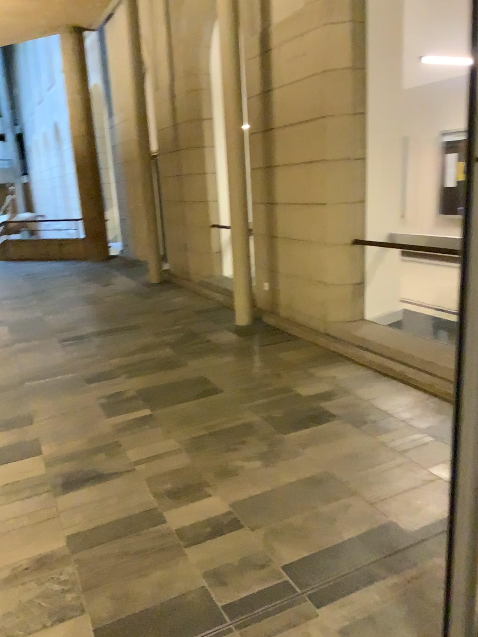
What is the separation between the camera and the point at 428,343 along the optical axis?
4.53 meters

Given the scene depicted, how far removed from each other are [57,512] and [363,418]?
1.93m

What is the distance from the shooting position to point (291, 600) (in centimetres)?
199

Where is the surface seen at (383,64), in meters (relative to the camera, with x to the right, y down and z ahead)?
(1.35, -2.29, 4.91)

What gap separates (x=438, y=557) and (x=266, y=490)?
0.87 m

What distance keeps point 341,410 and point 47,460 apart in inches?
74.5

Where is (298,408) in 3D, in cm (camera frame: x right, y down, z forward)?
(42, 67, 365)

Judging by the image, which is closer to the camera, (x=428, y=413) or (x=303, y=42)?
(x=428, y=413)

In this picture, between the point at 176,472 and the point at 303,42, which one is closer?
the point at 176,472

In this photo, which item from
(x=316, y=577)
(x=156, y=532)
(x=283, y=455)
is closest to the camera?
(x=316, y=577)

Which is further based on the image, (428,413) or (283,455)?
(428,413)

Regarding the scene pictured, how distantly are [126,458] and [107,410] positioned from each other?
28.8 inches

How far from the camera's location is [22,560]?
2.28 metres

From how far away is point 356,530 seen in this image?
2.36 metres

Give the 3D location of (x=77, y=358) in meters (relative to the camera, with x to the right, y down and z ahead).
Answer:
(-1.48, 0.43, 4.86)

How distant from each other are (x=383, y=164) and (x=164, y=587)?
13.7ft

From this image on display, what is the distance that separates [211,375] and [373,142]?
261cm

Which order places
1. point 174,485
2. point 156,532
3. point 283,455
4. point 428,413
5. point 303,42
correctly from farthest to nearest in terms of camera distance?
point 303,42 > point 428,413 > point 283,455 > point 174,485 > point 156,532

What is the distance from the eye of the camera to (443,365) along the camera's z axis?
407 centimetres

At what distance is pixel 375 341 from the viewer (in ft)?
15.3

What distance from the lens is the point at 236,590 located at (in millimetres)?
2055

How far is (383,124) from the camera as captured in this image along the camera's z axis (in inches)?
196

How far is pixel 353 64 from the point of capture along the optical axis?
472 cm
